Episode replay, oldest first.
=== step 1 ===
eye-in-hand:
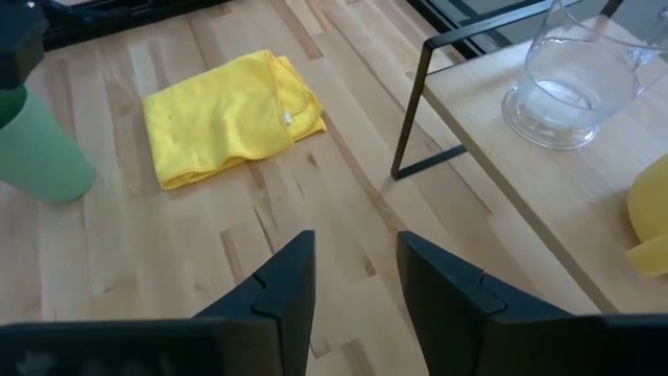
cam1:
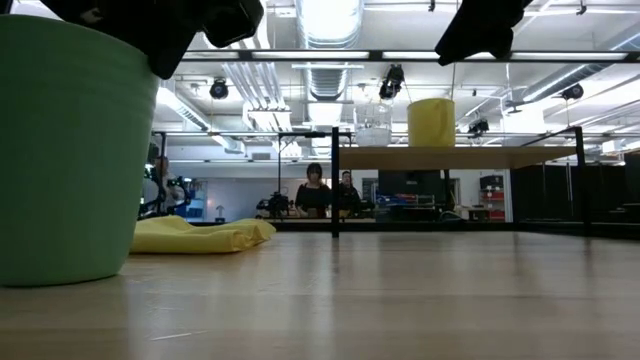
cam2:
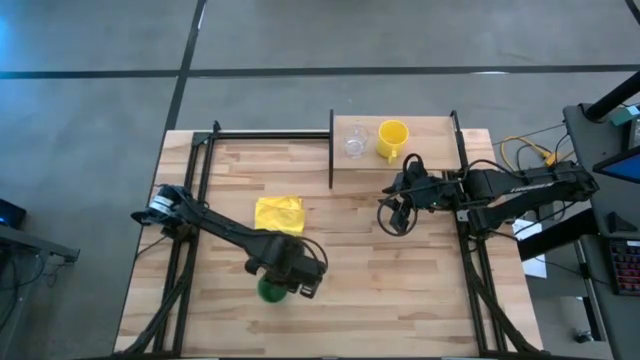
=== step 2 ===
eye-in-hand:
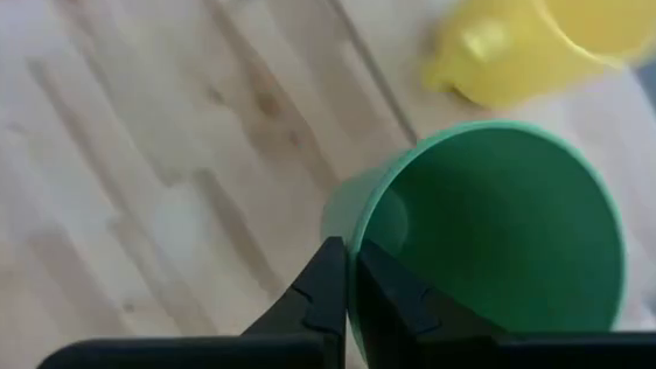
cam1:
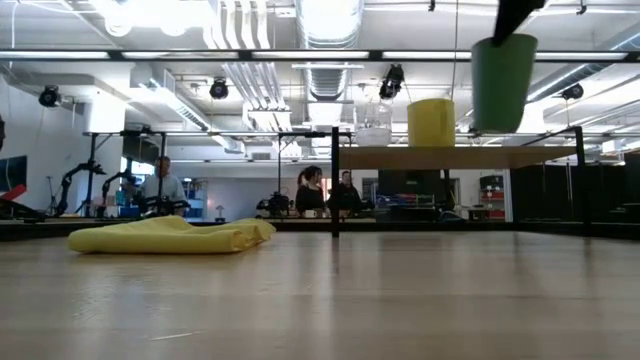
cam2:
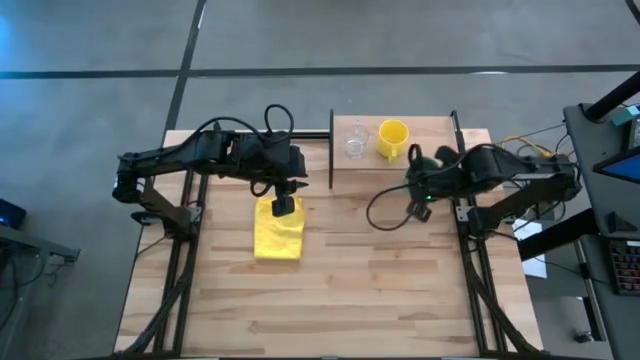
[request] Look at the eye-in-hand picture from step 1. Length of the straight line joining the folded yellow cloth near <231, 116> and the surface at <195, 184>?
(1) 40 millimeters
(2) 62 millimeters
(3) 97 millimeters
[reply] 3
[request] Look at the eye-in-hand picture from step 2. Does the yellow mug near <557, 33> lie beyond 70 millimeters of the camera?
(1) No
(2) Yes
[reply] 2
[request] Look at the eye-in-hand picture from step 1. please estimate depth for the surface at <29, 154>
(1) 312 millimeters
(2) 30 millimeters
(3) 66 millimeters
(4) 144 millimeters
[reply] 1
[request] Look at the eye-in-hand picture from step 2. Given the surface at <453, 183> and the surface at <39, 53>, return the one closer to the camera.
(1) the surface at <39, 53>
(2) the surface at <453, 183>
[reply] 2
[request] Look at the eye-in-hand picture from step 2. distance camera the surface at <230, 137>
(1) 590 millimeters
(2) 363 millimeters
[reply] 2
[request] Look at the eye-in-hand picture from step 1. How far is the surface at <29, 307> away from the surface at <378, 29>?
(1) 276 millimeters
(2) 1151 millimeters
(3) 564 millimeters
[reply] 3
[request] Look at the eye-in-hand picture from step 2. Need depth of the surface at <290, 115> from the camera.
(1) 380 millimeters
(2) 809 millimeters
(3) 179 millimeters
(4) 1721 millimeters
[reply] 1
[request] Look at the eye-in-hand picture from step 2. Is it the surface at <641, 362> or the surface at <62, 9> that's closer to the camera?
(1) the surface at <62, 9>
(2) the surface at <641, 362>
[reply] 2
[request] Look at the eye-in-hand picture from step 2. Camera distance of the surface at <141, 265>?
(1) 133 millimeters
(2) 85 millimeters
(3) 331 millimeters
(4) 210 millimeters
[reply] 3
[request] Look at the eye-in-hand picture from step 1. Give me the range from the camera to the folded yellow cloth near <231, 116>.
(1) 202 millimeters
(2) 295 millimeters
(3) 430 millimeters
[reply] 3
